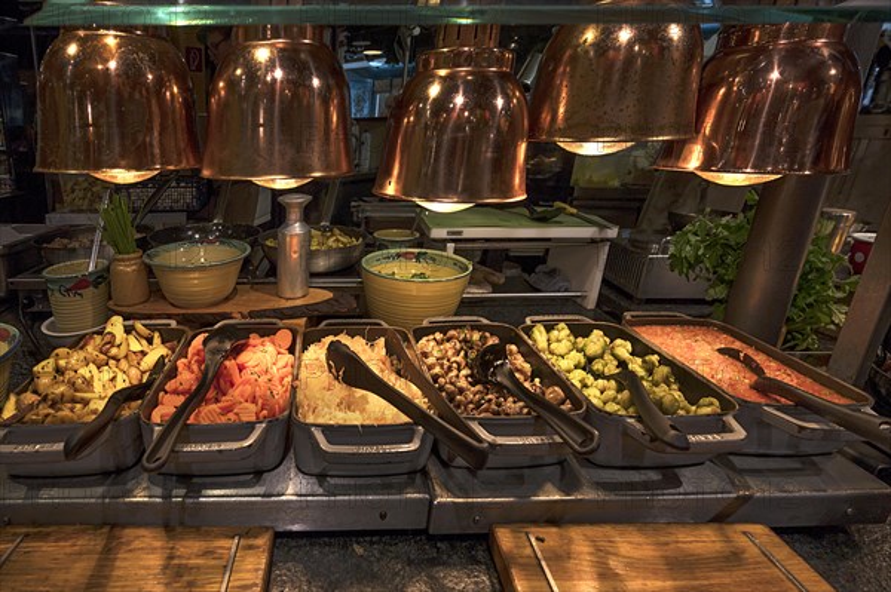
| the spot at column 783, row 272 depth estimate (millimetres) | 1094 |
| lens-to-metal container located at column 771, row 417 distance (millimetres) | 834 |
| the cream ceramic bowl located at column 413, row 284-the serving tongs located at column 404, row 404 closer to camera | serving tongs |
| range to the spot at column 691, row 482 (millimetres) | 838 |
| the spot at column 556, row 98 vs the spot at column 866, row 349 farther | spot at column 866, row 349 |
